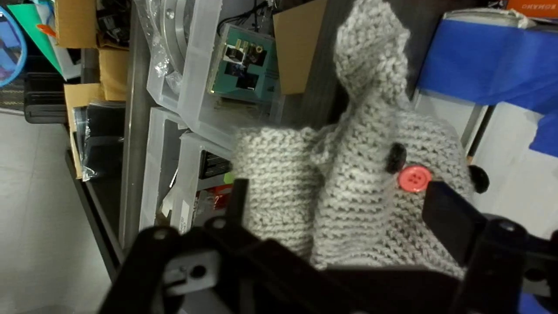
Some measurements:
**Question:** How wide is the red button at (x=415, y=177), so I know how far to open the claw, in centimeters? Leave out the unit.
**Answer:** 1.9

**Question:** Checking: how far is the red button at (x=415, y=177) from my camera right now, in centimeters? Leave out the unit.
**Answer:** 19.2

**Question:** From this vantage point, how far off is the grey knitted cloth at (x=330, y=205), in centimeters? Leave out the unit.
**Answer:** 17.4

